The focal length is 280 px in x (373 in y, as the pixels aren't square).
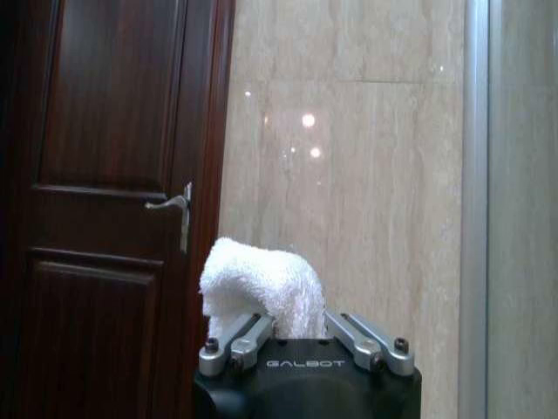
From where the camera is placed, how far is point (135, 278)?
0.752 m

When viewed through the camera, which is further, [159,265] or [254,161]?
[159,265]

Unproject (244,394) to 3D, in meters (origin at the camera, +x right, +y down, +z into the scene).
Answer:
(-0.015, 0.054, 0.113)

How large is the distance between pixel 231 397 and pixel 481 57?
0.651 meters

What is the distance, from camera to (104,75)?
0.815 m

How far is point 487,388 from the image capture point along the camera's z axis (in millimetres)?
487

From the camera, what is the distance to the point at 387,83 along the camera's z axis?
594 millimetres

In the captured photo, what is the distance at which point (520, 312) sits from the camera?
52.3cm

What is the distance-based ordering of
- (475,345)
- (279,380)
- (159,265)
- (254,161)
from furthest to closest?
1. (159,265)
2. (254,161)
3. (475,345)
4. (279,380)

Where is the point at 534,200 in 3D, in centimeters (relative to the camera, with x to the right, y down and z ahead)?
(47.7, -2.0, 52.3)

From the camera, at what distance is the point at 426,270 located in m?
0.555

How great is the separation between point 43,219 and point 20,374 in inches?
12.87

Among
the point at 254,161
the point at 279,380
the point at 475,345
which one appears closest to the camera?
the point at 279,380

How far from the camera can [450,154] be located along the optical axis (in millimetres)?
564

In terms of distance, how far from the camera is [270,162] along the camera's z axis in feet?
2.032

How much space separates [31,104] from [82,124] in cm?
18.2

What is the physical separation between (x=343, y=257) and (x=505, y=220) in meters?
0.294

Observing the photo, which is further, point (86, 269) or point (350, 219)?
point (86, 269)

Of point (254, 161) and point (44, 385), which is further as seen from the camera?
point (44, 385)

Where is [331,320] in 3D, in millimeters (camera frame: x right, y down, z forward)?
(30, 47, 166)

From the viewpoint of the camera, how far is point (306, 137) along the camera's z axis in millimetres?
612

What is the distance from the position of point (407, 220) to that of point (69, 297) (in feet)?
2.899

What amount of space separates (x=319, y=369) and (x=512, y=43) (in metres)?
0.641
